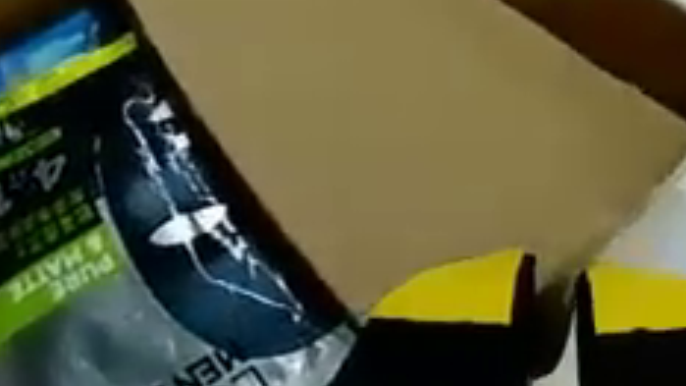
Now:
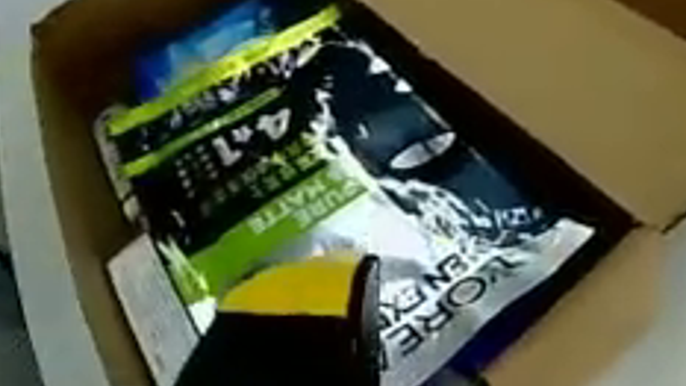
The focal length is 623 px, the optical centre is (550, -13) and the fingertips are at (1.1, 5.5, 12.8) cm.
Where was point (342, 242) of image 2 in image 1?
[94, 325]
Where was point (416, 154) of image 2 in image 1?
[180, 228]
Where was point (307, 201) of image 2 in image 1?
[64, 272]
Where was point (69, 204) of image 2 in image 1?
out of view
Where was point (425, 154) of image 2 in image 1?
[190, 229]
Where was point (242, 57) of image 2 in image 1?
[38, 86]
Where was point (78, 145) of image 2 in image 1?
out of view
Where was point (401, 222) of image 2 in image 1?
[153, 310]
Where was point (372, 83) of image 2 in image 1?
[153, 134]
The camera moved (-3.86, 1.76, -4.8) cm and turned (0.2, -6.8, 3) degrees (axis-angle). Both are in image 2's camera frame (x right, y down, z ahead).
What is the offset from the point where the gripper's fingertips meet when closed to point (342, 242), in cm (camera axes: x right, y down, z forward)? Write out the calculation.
Match in image 1: (94, 325)
Lens distortion: too large to triangulate
Estimated depth ≈ 17.5 cm
Right of the camera ≈ -6.5 cm
Down from the camera ≈ 8.0 cm
From the fingertips = (right, down, depth) - fingertips = (-6.5, 8.0, 17.5) - (1.1, 5.5, 12.8) = (-7.6, 2.5, 4.7) cm
Between the fingers? no
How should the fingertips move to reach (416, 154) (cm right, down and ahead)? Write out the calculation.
Match in image 1: (180, 228)
Lens distortion: too large to triangulate
Estimated depth ≈ 20.5 cm
Right of the camera ≈ -4.6 cm
Down from the camera ≈ 5.7 cm
From the fingertips = (right, down, depth) - fingertips = (-4.6, 5.7, 20.5) - (1.1, 5.5, 12.8) = (-5.7, 0.2, 7.7) cm
Between the fingers? no
